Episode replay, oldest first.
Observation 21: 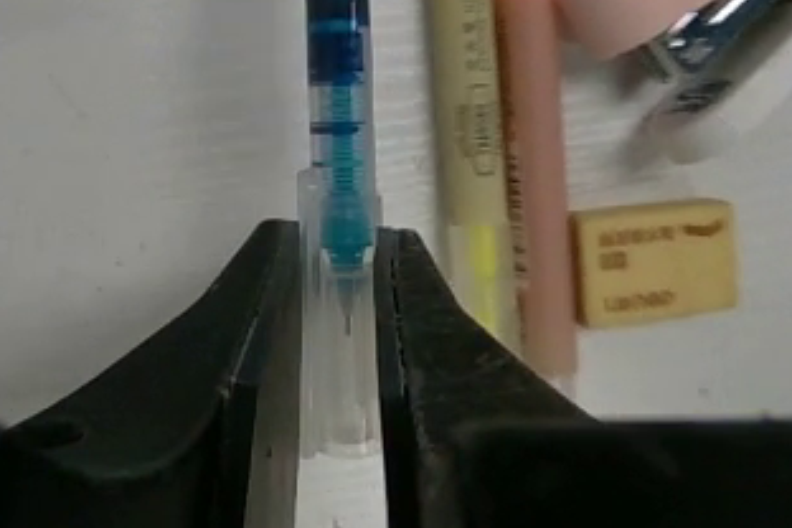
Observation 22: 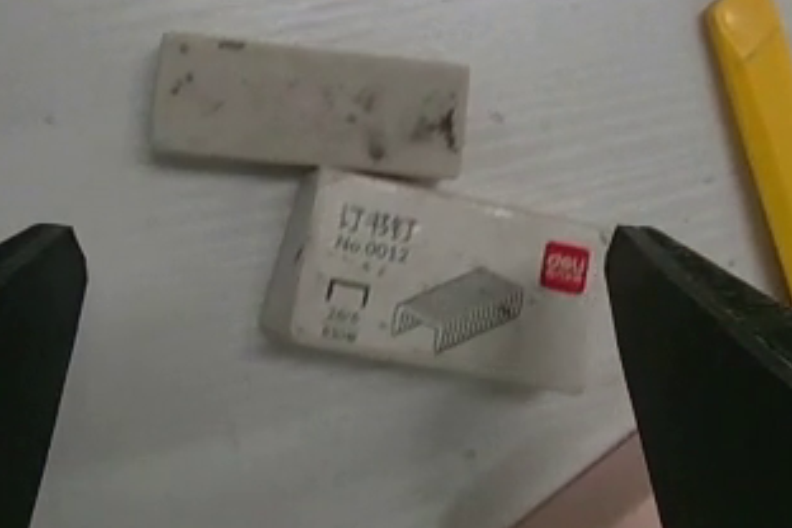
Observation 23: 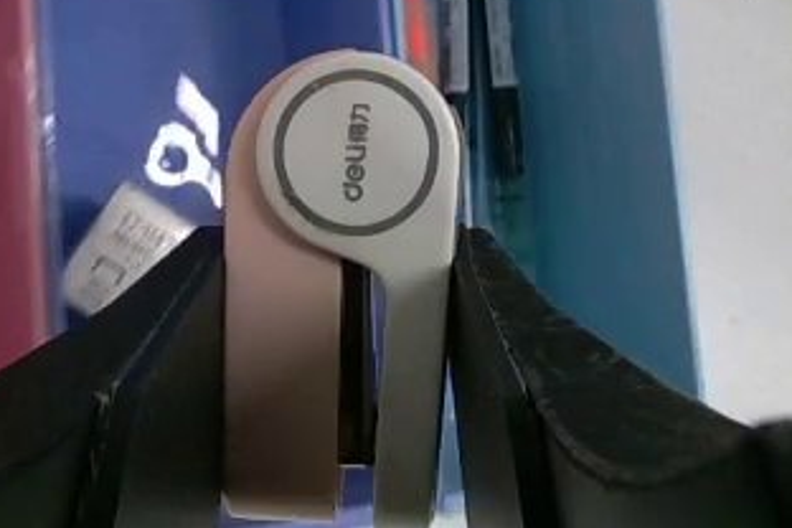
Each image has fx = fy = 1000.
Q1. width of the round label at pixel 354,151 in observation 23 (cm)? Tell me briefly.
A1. roughly 2.1 cm

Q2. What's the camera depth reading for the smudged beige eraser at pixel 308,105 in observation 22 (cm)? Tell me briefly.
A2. Approximately 17.2 cm.

